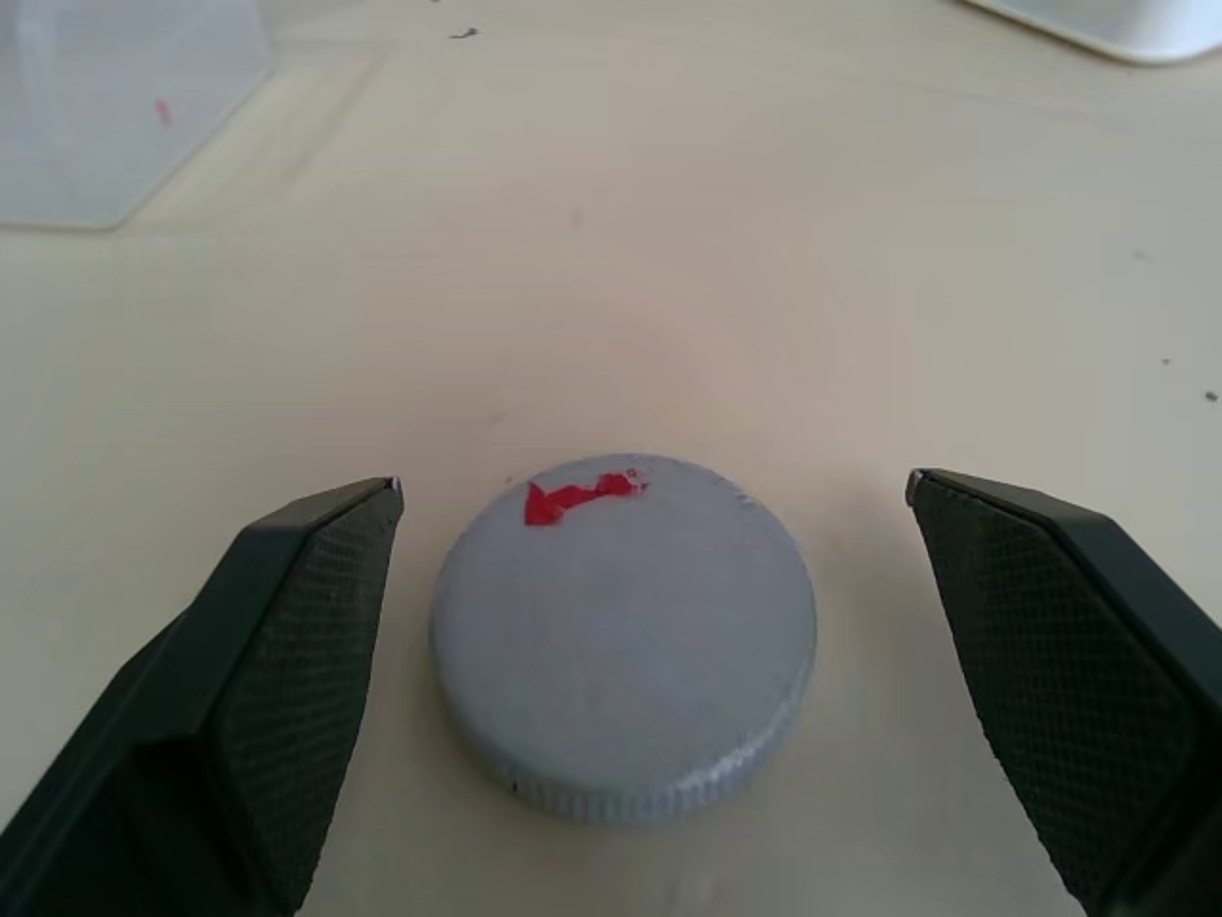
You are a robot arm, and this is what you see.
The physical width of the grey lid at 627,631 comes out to 4.6 cm.
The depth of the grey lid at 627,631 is 8.9 cm.
